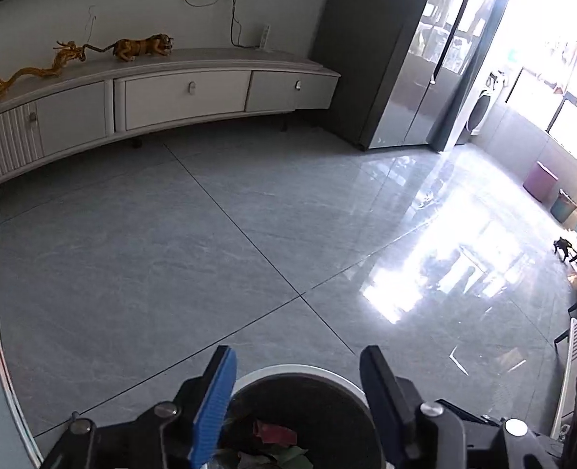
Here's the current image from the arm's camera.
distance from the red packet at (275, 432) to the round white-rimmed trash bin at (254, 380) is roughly 16.6 centimeters
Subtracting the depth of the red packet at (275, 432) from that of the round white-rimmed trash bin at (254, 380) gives -7.9 centimeters.
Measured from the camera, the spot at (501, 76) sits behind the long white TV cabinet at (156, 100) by 129.7 centimeters.
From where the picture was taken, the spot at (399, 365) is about 70.1 centimeters away.
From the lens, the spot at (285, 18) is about 138.1 centimeters away.
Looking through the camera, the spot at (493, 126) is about 278.4 centimeters away.
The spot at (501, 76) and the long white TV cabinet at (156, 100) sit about 331.1 centimeters from each other.
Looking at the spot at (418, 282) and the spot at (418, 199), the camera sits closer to the spot at (418, 282).
